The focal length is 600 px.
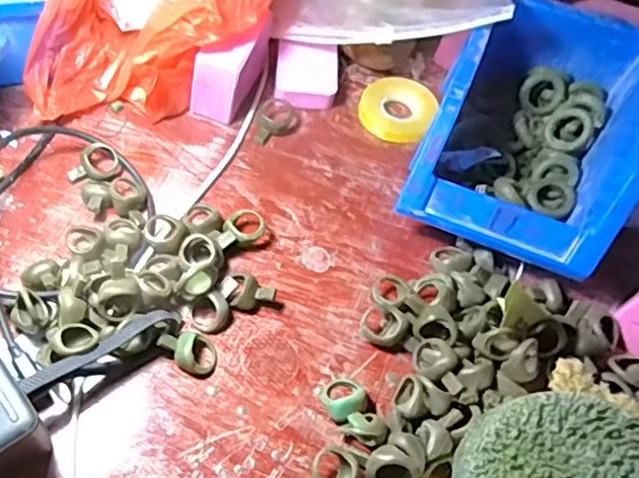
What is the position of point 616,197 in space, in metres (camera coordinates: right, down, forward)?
(0.165, -0.020, 0.407)

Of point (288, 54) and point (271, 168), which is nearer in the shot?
point (271, 168)

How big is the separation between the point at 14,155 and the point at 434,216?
297 mm

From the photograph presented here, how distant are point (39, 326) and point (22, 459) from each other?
7.7 centimetres

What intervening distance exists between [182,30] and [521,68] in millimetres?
249

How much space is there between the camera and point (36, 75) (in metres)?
0.41

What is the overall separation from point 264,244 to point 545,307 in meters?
0.18

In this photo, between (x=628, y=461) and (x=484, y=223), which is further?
(x=484, y=223)

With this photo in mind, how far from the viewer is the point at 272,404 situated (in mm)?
349

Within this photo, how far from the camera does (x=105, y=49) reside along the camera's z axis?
45.7 cm

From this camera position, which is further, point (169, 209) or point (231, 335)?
point (169, 209)

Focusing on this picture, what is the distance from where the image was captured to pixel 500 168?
1.565ft

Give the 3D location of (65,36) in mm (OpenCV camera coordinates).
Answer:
(-183, -145, 420)

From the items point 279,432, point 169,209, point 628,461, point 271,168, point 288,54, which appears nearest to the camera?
point 628,461

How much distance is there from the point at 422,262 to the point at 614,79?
203 millimetres

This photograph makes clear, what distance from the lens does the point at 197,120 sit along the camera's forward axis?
47.4 centimetres

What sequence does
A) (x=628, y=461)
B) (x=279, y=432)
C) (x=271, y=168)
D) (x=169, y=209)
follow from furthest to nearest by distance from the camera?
(x=271, y=168), (x=169, y=209), (x=279, y=432), (x=628, y=461)

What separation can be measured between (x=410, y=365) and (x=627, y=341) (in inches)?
5.29

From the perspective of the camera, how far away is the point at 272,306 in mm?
389

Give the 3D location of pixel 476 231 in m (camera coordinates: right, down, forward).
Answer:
(0.093, -0.002, 0.419)

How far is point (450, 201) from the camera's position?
16.47 inches

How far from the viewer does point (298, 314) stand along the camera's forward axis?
389 millimetres

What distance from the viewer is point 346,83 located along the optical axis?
0.53 m
